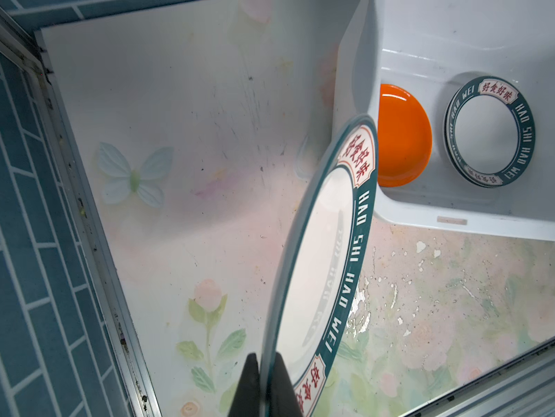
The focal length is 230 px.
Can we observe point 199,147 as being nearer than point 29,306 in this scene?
No

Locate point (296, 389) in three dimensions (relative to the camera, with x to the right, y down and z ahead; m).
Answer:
(0.012, 0.109, 0.144)

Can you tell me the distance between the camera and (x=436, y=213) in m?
0.260

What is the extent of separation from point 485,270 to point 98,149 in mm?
682

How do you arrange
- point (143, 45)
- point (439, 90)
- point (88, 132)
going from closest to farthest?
point (88, 132) → point (143, 45) → point (439, 90)

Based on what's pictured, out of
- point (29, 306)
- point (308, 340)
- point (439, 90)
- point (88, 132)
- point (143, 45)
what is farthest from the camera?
point (439, 90)

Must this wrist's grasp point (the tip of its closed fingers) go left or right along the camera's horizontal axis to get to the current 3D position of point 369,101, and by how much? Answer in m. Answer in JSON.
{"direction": "right", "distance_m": 0.103}

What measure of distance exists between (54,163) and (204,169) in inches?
9.28

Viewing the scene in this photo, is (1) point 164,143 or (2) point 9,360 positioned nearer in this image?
(2) point 9,360

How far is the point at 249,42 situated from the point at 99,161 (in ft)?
0.930

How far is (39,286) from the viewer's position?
0.838 ft

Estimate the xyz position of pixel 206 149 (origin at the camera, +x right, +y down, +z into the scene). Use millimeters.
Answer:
(-110, -82, 358)

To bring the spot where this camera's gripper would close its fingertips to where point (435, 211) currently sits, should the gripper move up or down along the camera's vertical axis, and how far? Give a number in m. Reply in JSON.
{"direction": "up", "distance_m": 0.054}

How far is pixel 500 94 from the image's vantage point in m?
0.463

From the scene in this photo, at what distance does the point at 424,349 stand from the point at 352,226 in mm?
362

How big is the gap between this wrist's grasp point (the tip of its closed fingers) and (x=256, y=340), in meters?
0.294

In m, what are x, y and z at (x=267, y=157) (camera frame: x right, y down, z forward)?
(-0.019, -0.072, 0.378)

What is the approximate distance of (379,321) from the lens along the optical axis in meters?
0.397

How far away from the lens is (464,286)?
0.440 meters

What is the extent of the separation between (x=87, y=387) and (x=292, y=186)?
0.393 m

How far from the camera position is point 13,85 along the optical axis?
1.045 ft

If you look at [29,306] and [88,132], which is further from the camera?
[88,132]

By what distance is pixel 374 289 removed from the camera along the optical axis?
399mm

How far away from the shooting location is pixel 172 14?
0.366 metres

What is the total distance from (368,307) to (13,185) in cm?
52.6

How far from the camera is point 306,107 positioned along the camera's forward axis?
400 mm

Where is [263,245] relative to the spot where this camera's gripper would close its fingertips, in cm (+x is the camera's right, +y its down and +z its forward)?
(-1.6, -0.3, 27.4)
